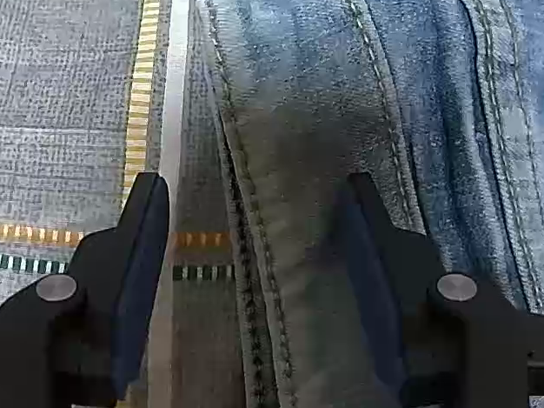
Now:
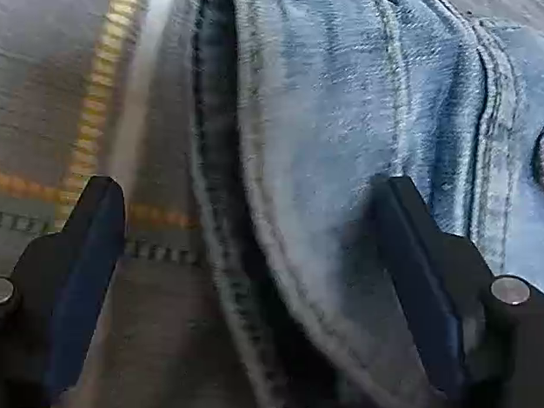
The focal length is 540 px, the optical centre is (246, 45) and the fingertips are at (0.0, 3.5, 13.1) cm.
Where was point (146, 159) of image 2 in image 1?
[188, 192]
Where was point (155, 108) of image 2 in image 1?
[190, 146]
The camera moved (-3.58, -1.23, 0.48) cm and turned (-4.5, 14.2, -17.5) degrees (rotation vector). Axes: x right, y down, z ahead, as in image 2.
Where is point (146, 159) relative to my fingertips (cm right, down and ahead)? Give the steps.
Same point in image 1: (188, 192)
Lens distortion: small
Without the rotation = (188, 192) rotated by (4.5, -14.2, 17.5) degrees = (12, 110)
Shift in x = 12 - 146 = -134 px
Pixels from centre = 12 - 246 = -234 px
Depth = (focal length × move right - pixels from centre × move ahead) / shift = (540 × (-3.58) - (-234) × 0.48) / (-134) = (-1933.2 - (-112.32)) / (-134) = -1820.88 / (-134) = 13.6 cm
Right of the camera = (x - centre x) × depth / focal length = (146 - 246) × 13.6 / 540 = -2.5 cm
Down from the camera = (y - centre y) × depth / focal length = (159 - 45) × 13.6 / 540 = 2.9 cm
Offset = (right, down, depth) - fingertips = (-2.5, 2.9, 13.6) - (0.0, 3.5, 13.1) = (-2.5, -0.6, 0.5) cm
Would the fingertips close on that exact spot? maybe
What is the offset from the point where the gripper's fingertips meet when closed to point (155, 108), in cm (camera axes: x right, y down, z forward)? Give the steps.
Same point in image 1: (190, 146)
Lens distortion: small
Without the rotation = (190, 146) rotated by (4.5, -14.2, 17.5) degrees = (28, 65)
Shift in x = 28 - 155 = -127 px
Pixels from centre = 28 - 246 = -218 px
Depth = (focal length × move right - pixels from centre × move ahead) / shift = (540 × (-3.58) - (-218) × 0.48) / (-127) = (-1933.2 - (-104.64)) / (-127) = -1828.56 / (-127) = 14.4 cm
Right of the camera = (x - centre x) × depth / focal length = (155 - 246) × 14.4 / 540 = -2.4 cm
Down from the camera = (y - centre y) × depth / focal length = (108 - 45) × 14.4 / 540 = 1.7 cm
Offset = (right, down, depth) - fingertips = (-2.4, 1.7, 14.4) - (0.0, 3.5, 13.1) = (-2.4, -1.8, 1.3) cm
Would the fingertips close on that exact spot? no
